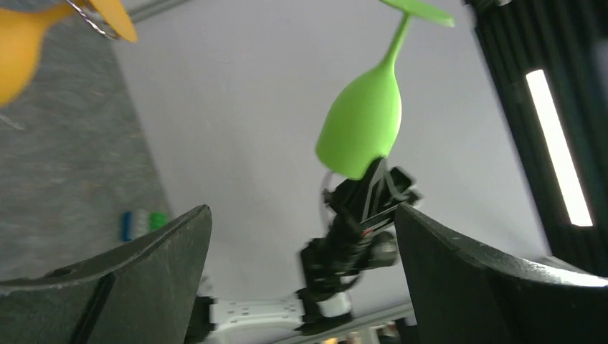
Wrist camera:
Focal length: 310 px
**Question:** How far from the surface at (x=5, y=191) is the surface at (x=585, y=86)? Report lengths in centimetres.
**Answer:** approximately 261.9cm

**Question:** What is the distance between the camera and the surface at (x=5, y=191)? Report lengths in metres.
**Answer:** approximately 0.445m

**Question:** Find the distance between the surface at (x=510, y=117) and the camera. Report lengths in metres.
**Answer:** approximately 2.550m

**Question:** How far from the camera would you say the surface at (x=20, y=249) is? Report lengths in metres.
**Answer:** approximately 0.438m

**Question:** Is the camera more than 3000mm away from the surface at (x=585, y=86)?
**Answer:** no

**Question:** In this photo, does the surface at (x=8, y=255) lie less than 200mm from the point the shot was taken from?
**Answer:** no

